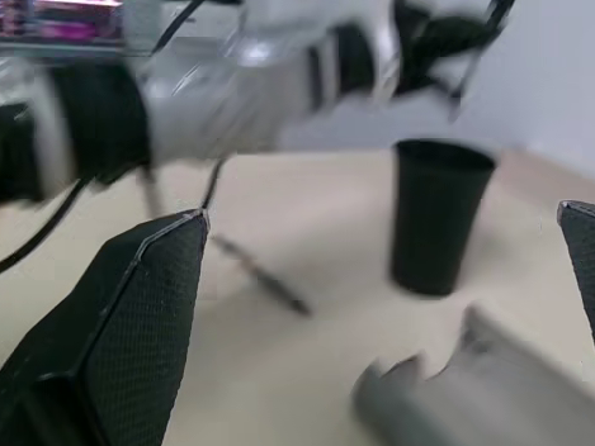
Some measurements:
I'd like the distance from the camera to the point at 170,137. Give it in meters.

0.263 m.

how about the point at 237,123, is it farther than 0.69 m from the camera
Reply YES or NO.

NO.

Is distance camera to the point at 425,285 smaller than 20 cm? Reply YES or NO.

NO.

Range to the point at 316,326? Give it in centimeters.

35.8 cm.

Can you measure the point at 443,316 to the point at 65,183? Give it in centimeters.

27.5 cm.

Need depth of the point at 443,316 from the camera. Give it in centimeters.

37.9 cm.

